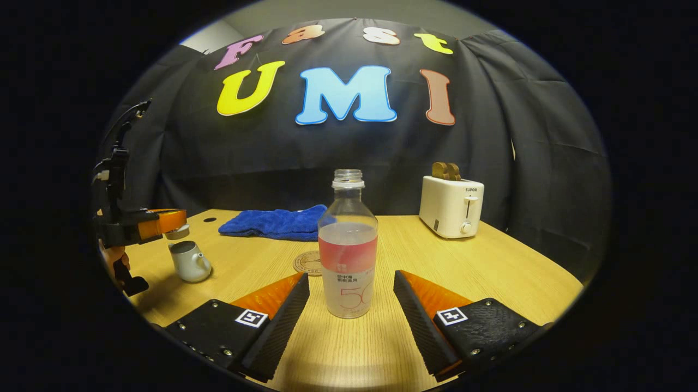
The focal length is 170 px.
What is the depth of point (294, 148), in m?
0.580
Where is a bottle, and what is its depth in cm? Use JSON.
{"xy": [347, 224], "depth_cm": 13.8}
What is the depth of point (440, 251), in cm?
33.2
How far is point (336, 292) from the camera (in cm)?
15.2
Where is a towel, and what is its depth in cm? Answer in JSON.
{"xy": [280, 224], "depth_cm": 44.7}
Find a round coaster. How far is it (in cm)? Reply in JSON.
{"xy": [306, 263], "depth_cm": 30.3}
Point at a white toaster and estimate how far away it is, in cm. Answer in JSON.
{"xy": [451, 197], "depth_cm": 35.3}
